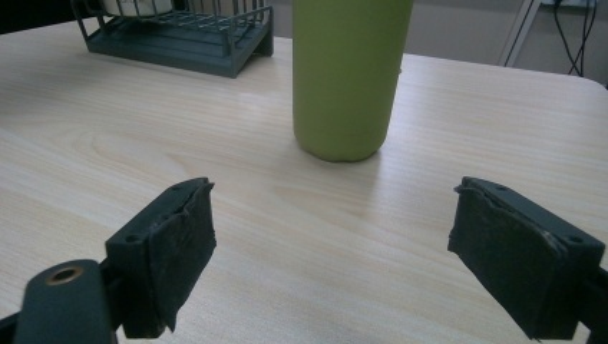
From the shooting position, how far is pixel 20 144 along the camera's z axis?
0.230 m

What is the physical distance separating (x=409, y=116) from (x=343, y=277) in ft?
0.617

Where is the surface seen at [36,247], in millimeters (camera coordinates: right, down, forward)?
(-135, 38, 157)

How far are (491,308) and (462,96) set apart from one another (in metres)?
0.253

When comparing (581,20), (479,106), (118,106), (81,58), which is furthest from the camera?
(581,20)

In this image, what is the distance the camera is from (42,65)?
0.364 meters

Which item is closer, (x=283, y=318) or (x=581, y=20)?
(x=283, y=318)

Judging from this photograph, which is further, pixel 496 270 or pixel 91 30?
pixel 91 30

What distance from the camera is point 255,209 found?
0.184 meters

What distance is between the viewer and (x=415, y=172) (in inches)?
8.62

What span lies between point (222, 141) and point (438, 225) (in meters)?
0.164

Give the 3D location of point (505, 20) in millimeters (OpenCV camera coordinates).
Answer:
(841, -631, 1289)

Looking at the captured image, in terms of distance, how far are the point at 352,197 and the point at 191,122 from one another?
0.155 metres

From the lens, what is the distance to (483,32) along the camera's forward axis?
133.7 centimetres

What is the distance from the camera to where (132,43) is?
0.390 metres

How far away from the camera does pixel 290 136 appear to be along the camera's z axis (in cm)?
25.2

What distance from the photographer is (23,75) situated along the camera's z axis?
1.110 ft

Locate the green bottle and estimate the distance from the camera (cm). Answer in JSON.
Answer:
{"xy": [349, 76], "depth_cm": 18.3}
